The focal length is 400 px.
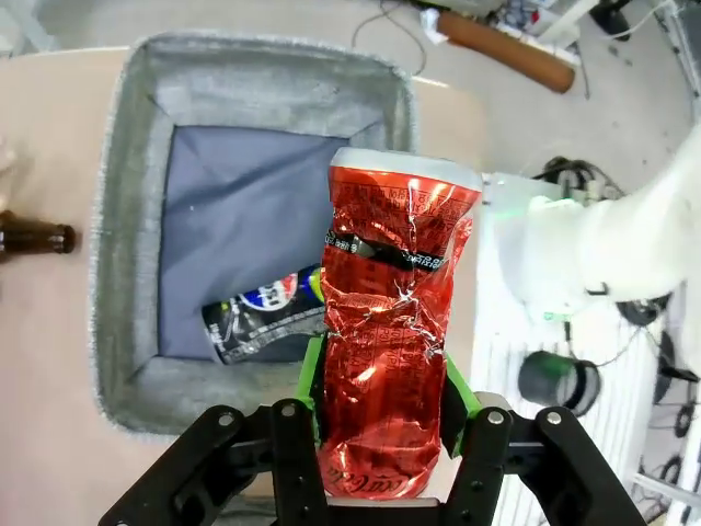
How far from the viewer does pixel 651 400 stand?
597mm

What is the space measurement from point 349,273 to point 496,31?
5.466ft

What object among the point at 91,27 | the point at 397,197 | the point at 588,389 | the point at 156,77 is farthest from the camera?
the point at 91,27

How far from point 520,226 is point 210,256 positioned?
0.40 meters

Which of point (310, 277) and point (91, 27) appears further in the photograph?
point (91, 27)

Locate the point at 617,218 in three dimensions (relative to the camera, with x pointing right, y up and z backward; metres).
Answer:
(0.262, 0.049, -0.327)

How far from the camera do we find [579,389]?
46.6cm

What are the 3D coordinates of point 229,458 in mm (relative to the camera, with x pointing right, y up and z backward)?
(-32, -50, -94)

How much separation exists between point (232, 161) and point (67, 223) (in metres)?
0.17

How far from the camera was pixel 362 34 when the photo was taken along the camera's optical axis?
1.29 metres

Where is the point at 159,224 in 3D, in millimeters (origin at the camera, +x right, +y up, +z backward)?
(-165, 39, -315)

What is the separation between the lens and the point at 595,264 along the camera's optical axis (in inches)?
14.32

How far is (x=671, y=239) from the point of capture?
0.27 m

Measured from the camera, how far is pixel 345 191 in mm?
114

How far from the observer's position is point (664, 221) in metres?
0.27

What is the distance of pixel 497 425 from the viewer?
0.10 m

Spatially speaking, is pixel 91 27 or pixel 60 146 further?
pixel 91 27

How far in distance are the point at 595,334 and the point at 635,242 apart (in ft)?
1.11

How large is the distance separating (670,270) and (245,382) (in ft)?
1.32

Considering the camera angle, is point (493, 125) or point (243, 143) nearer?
point (243, 143)

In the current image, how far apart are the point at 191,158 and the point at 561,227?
407mm

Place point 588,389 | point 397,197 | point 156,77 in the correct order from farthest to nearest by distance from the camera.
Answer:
point 588,389 > point 156,77 > point 397,197

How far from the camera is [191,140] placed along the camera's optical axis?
12.91 inches
